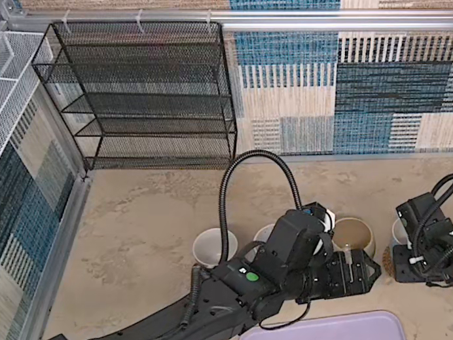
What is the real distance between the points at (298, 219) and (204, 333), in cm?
19.0
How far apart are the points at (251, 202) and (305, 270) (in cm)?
47.7
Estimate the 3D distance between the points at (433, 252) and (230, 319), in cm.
30.7
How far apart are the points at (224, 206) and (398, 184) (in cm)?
58.9
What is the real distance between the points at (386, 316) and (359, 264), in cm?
27.4
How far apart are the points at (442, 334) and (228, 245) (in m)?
0.478
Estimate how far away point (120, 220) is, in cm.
112.3
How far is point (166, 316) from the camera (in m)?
0.525
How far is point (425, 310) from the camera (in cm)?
96.5
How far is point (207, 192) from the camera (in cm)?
116.8
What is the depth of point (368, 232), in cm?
97.3
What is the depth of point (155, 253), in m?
1.057
